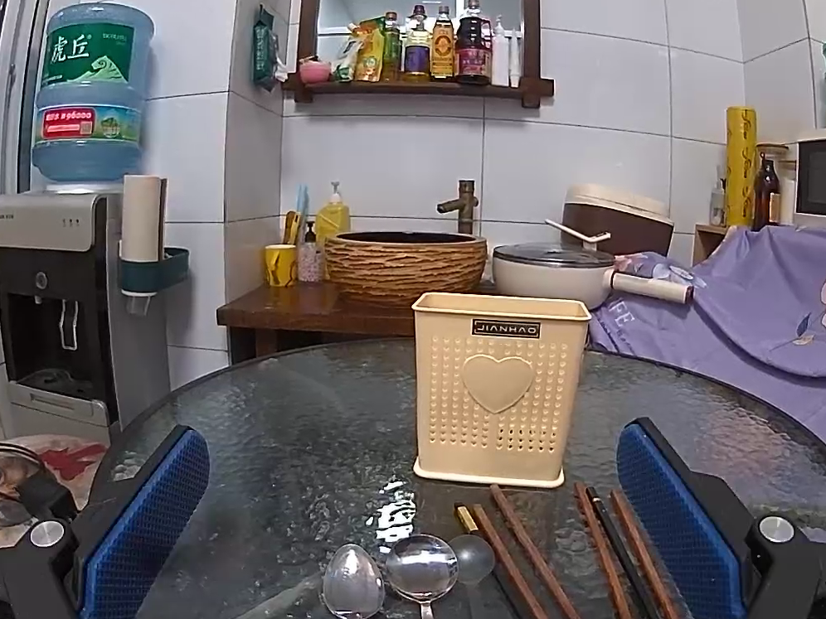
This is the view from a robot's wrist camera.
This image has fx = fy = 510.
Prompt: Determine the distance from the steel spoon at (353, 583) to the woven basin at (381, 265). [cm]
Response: 81.7 cm

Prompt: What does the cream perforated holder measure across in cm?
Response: 12.9 cm

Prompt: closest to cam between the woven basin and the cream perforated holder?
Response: The cream perforated holder

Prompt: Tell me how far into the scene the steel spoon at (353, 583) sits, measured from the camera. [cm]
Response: 26.3 cm

